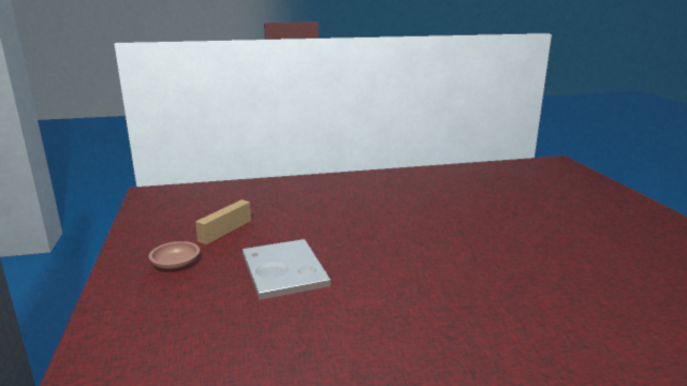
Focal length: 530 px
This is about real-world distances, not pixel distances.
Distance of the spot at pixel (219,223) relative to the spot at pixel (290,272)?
17cm.
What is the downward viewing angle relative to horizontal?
22 degrees.
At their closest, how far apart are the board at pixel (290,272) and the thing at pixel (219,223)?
7cm.
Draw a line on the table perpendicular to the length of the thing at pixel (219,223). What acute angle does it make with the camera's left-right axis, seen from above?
32 degrees.
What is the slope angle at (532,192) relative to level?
0 degrees.
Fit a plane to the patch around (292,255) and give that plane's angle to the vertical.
90 degrees.
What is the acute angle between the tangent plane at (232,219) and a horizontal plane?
90 degrees.
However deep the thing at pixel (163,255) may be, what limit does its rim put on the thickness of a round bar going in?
6cm.
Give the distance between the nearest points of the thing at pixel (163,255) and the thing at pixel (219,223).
3cm.
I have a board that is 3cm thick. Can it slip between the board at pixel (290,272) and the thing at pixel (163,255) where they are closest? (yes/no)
Yes.
